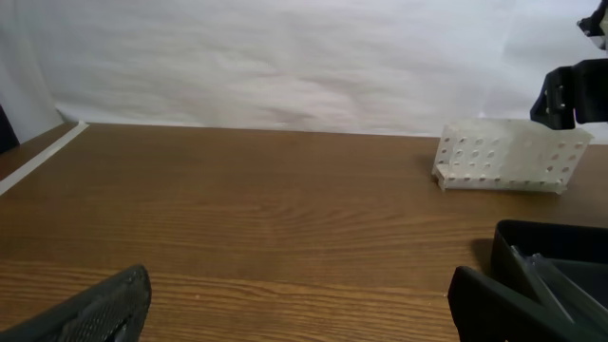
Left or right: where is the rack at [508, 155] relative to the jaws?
right

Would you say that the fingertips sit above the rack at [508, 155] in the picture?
no

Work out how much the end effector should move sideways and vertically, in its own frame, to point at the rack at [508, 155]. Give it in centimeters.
right by 29, down by 10

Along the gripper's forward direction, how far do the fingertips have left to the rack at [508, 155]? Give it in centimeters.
33

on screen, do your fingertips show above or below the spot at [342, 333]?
above

